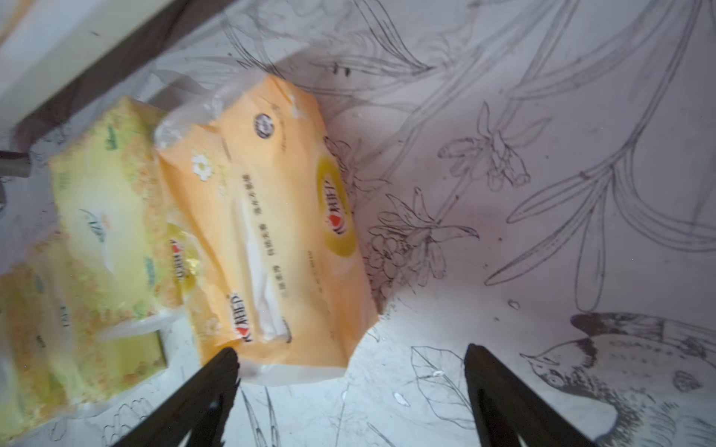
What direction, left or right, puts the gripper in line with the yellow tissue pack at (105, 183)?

Left.

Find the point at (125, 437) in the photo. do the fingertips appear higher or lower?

Higher.

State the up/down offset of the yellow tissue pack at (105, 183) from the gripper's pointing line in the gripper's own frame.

1.4 in up.

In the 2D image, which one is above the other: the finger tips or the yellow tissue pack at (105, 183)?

The yellow tissue pack at (105, 183).

